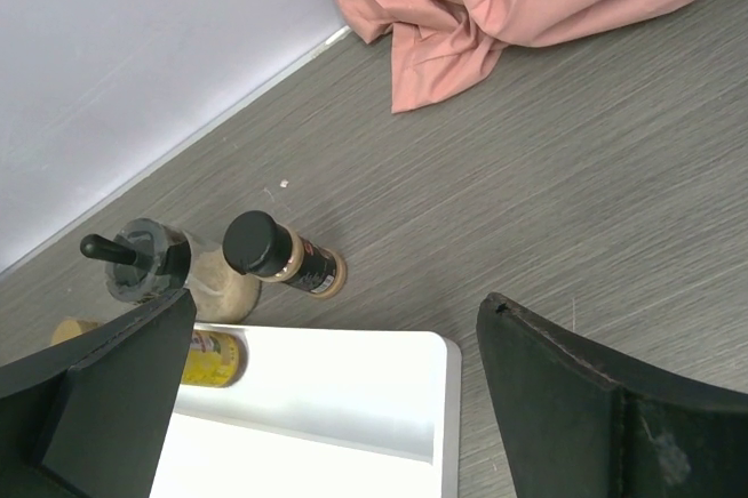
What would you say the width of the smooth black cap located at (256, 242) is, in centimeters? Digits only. 4.4
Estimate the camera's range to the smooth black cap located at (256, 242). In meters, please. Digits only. 0.306
